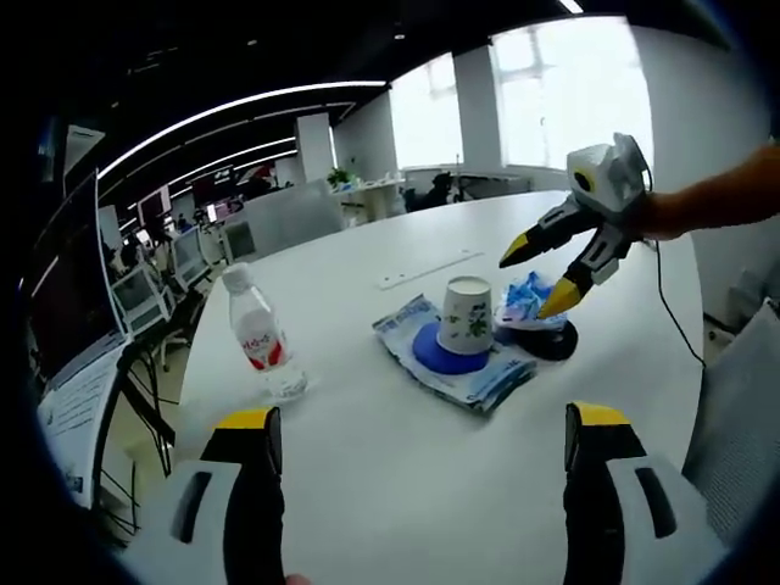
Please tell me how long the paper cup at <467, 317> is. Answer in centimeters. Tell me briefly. I'd say 9.5 cm.
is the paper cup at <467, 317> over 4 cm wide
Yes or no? Yes.
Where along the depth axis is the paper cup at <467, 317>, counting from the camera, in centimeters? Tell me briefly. The depth is 29.1 cm.
